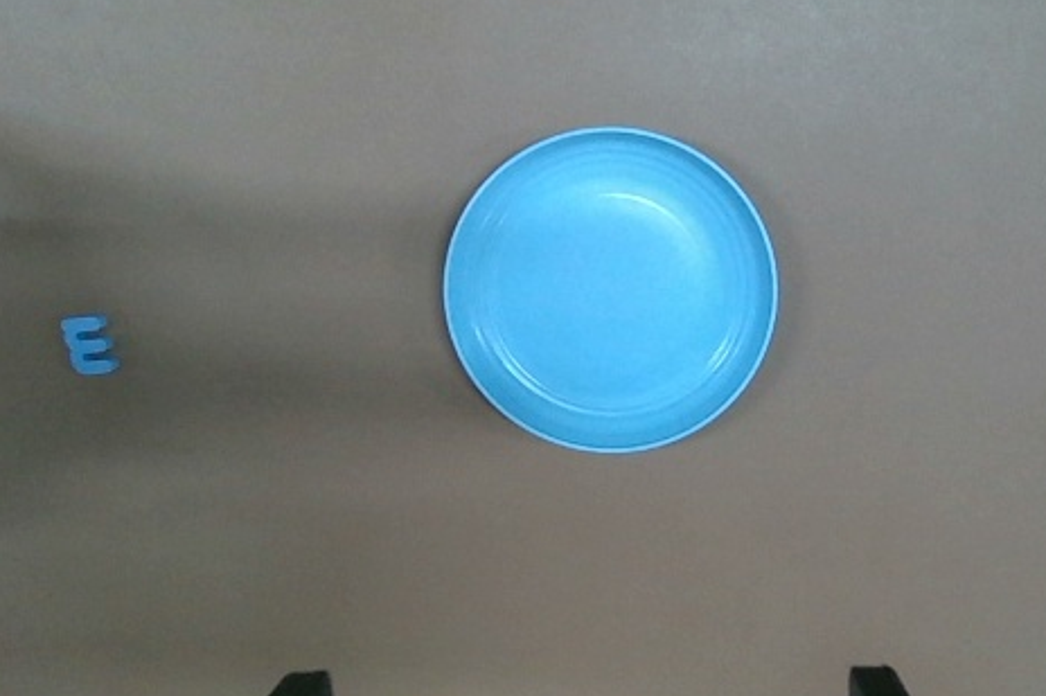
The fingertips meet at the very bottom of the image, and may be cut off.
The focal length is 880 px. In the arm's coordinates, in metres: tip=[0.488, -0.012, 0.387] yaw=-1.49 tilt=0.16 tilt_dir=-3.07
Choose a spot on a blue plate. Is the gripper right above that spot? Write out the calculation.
Blue plate: at (614, 291)
Going straight down, the gripper lands at: (628, 287)
Error right in the picture ≈ -0.009 m
Error up in the picture ≈ -0.002 m
Picture right, in the arm's axes = (cos(yaw), sin(yaw)) = (cos(-1.49), sin(-1.49)) = (0.081, -0.997)
Picture up, in the arm's axes = (-sin(yaw), cos(yaw)) = (0.997, 0.081)
Move = error right × picture right + error up × picture up = -0.009 × (0.081, -0.997) + (-0.002) × (0.997, 0.081) = (-0.003, 0.009) m
Target = tip + move = (0.488, -0.012) + (-0.003, 0.009) = (0.485, -0.003) m
Length of the move = √((-0.003)² + 0.009²) = 0.009 m
Lined up (within 0.02 m)? 0.009 < 0.02, so yes
